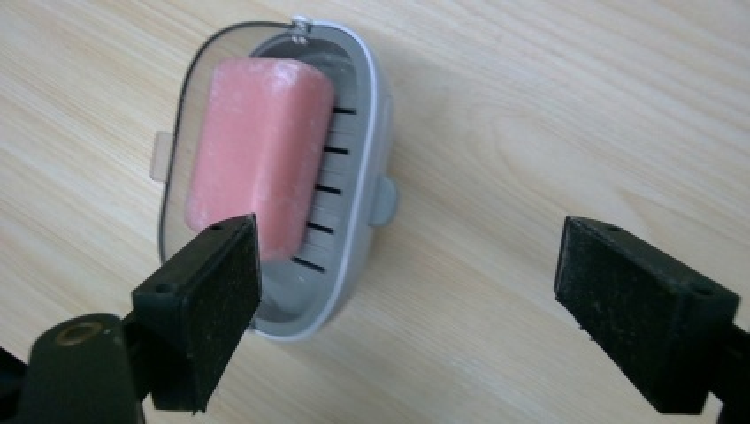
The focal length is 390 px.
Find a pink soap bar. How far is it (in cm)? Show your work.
Position in the image: (257, 165)
Edge pixels: (200, 143), (318, 168)
Apparent size = sqrt((318 - 200)^2 + (168 - 143)^2) = 121 px
Real size ≈ 5.0 cm
Depth = focal length * real size / apparent size = 390 * 5.0 / 121 = 16.1 cm
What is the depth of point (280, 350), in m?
0.213
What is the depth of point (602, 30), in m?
0.185
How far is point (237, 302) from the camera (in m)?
0.084
